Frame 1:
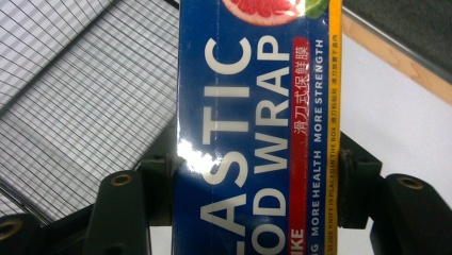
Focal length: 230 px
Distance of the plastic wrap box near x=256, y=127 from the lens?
It's 2.5 inches away.
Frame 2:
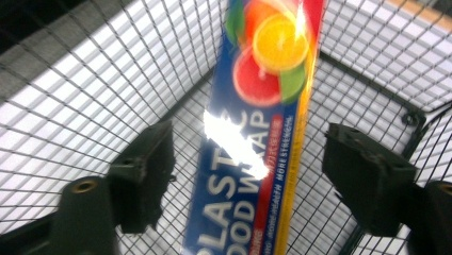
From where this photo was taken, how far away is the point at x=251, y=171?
Roughly 4.7 inches from the viewpoint.
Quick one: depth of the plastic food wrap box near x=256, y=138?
Roughly 4.8 inches.
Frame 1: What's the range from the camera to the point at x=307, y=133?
Roughly 2.5 inches from the viewpoint.
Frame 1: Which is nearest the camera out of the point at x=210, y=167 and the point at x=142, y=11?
That would be the point at x=210, y=167.
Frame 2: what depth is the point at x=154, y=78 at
Maybe 7.6 inches.
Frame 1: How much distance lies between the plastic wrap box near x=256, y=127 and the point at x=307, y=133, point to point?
Somewhere around 0.6 inches.
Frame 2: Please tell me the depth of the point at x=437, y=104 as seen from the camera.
8.3 inches.
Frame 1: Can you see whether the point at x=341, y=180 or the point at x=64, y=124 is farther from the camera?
The point at x=64, y=124 sits farther back.
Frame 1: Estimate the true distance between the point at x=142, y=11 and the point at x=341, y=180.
13.8 inches
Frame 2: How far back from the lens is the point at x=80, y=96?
The point at x=80, y=96 sits about 5.7 inches away.
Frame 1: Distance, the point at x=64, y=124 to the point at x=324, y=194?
They're about 12.6 inches apart.
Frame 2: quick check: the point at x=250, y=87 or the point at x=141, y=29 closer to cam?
The nearer one is the point at x=250, y=87.
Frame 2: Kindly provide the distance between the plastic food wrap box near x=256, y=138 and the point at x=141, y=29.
About 4.1 inches, straight-line.
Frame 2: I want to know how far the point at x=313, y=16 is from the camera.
Depth: 5.0 inches.
